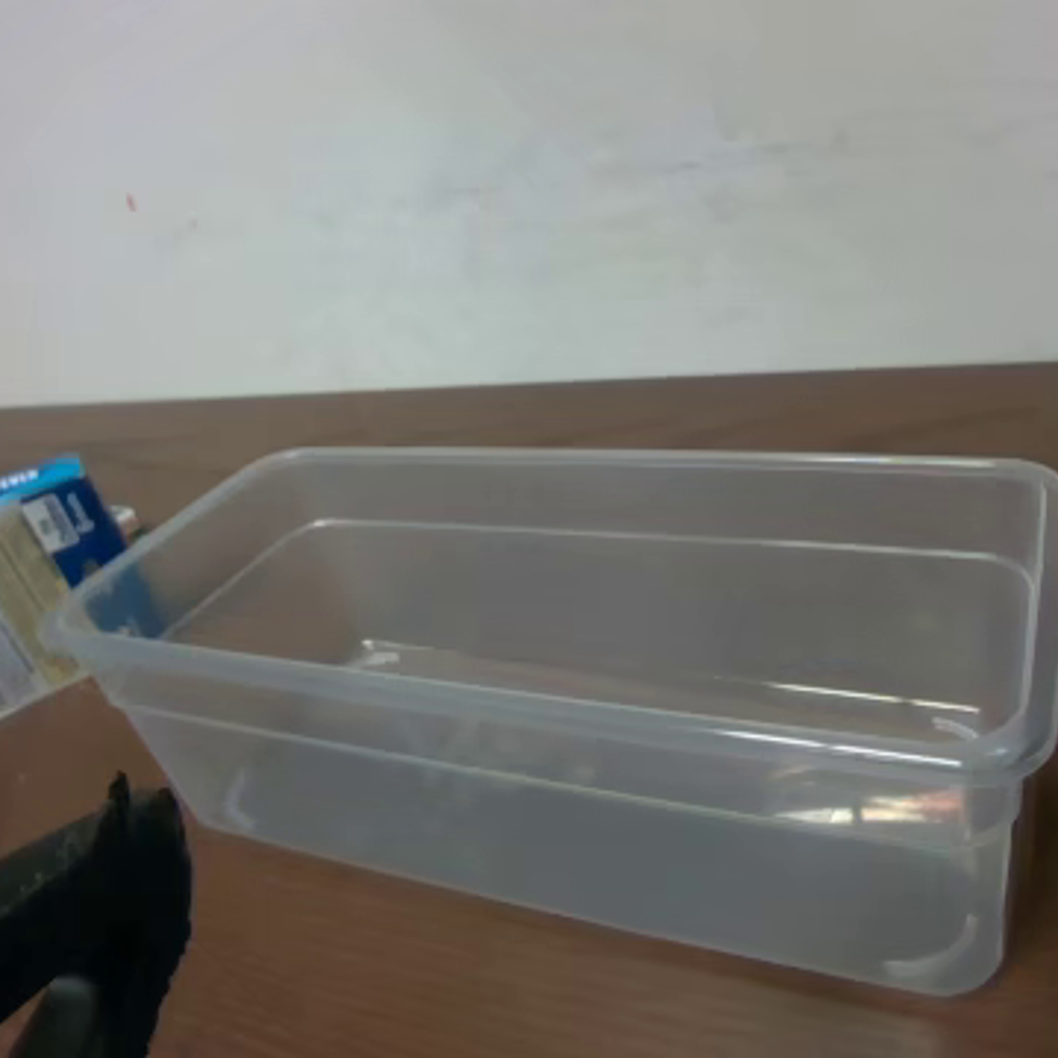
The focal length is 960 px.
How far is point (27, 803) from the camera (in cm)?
39.0
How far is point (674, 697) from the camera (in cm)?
37.3
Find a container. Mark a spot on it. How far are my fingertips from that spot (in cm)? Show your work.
Where the fingertips would meet: at (656, 875), depth ≈ 9.5 cm
Container: at (442, 603), depth ≈ 40.4 cm
Forward = object depth − fingertip depth = 40.4 − 9.5 = 30.9 cm
Right of the fingertips ≈ -9.1 cm
Down from the fingertips ≈ -0.1 cm
Straight-line distance = √(forward² + right² + down²) = √(30.9² + (-9.1)² + (-0.1)²) = 32.2 cm
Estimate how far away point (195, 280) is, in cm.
75.5
